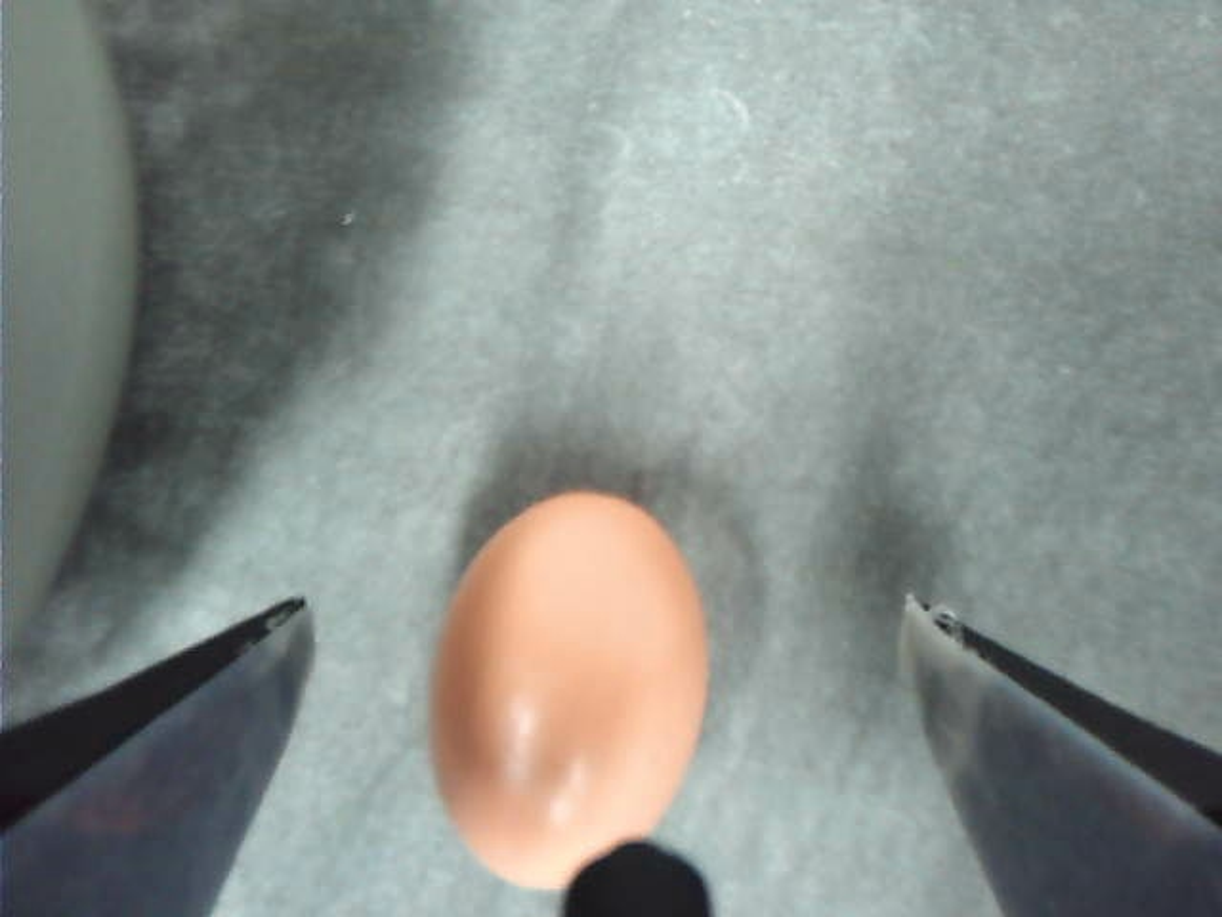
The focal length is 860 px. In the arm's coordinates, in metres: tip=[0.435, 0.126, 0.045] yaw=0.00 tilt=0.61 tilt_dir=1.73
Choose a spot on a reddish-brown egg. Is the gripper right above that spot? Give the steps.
Reddish-brown egg: pixel (571, 688)
Where the gripper would land: (625, 622)
Gap right in the image ≈ -0.007 m
Gap up in the image ≈ -0.010 m
Image right, in the arm's axes = (cos(yaw), sin(yaw)) = (cos(0.00), sin(0.00)) = (1.000, 0.000)
Image up, in the arm's axes = (-sin(yaw), cos(yaw)) = (0.000, 1.000)
Move = gap right * image right + gap up * image up = -0.007 * (1.000, 0.000) + (-0.010) * (0.000, 1.000) = (-0.007, -0.010) m
New position = tip + move = (0.435, 0.126) + (-0.007, -0.010) = (0.428, 0.116) m
Distance to move = sqrt((-0.007)^2 + (-0.010)^2) = 0.012 m
Lined up (within 0.02 m)? 0.012 < 0.02, so yes
